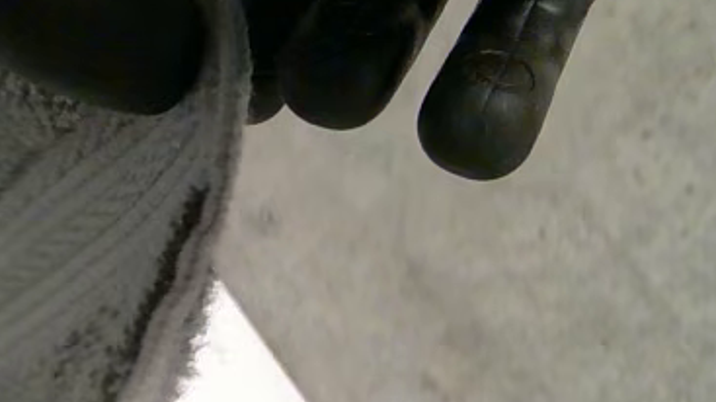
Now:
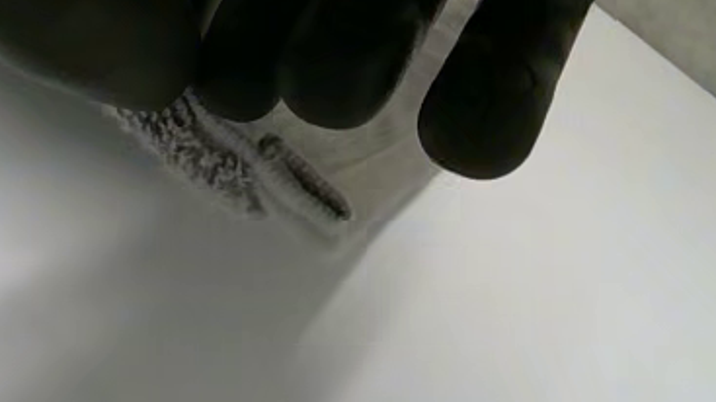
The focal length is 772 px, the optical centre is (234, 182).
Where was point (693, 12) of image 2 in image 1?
[317, 353]
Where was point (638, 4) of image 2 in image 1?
[281, 335]
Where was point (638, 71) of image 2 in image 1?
[263, 397]
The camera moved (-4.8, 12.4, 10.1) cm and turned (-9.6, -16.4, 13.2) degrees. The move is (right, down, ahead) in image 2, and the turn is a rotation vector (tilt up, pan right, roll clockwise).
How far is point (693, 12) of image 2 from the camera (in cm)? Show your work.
Match in image 1: (317, 353)
Lens distortion: small
Corrected for the turn = (317, 353) rotated by (9.6, 16.4, -13.2) degrees = (574, 178)
Shift in y = 178 - 12 = 166 px
Pixels from centre = 178 - 182 = -4 px
Depth = (focal length · move down - pixels from centre · move ahead) / shift = (772 · 12.4 - (-4) · 10.1) / 166 = (9572.8 - (-40.4)) / 166 = 9613.2 / 166 = 57.9 cm
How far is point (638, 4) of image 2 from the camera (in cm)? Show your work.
Match in image 1: (281, 335)
Lens distortion: small
Corrected for the turn = (281, 335) rotated by (9.6, 16.4, -13.2) degrees = (530, 168)
Shift in y = 168 - 4 = 164 px
Pixels from centre = 168 - 182 = -14 px
Depth = (focal length · move down - pixels from centre · move ahead) / shift = (772 · 12.4 - (-14) · 10.1) / 164 = (9572.8 - (-141.4)) / 164 = 9714.2 / 164 = 59.2 cm
